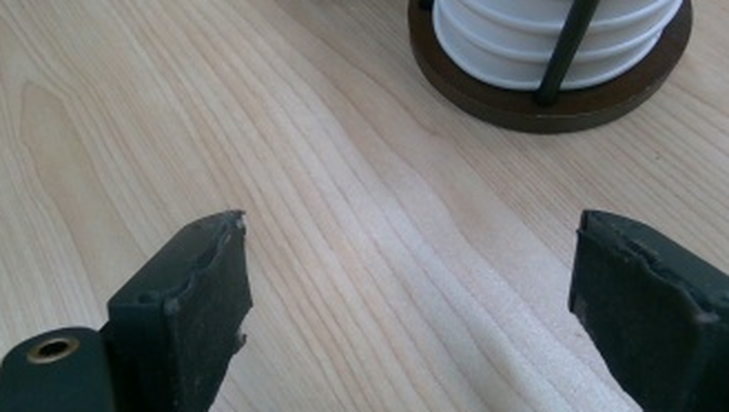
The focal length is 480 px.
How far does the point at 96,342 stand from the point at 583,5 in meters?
0.134

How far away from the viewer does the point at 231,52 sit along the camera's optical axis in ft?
0.720

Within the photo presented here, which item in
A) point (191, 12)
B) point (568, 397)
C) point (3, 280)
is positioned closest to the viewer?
point (568, 397)

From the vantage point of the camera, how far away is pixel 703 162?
0.548 feet

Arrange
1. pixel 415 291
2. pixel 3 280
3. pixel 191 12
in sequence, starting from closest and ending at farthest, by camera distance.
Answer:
pixel 415 291 < pixel 3 280 < pixel 191 12

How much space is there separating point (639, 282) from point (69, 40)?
26.5 centimetres

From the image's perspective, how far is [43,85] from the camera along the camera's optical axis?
22.8cm

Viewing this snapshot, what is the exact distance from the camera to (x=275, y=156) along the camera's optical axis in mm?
193

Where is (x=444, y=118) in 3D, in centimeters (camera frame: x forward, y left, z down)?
(18.9, -3.1, -3.4)

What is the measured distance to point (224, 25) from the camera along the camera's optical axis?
22.7cm

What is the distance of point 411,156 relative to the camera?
0.184 meters

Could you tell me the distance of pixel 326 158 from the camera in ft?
0.621

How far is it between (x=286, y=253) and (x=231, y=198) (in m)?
0.034

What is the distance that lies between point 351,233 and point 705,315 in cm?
12.2

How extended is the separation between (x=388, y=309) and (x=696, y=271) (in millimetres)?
102

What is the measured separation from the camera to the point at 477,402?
0.478 feet

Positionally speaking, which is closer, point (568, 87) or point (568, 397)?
point (568, 397)

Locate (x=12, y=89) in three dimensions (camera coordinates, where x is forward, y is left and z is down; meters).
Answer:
(0.229, 0.166, -0.055)

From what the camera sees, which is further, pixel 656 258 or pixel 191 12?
pixel 191 12

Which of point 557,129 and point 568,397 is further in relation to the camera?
point 557,129

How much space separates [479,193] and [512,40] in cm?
5.3

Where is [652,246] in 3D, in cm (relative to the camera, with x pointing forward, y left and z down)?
(8.0, -4.8, 0.7)

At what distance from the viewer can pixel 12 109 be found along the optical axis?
0.224 m
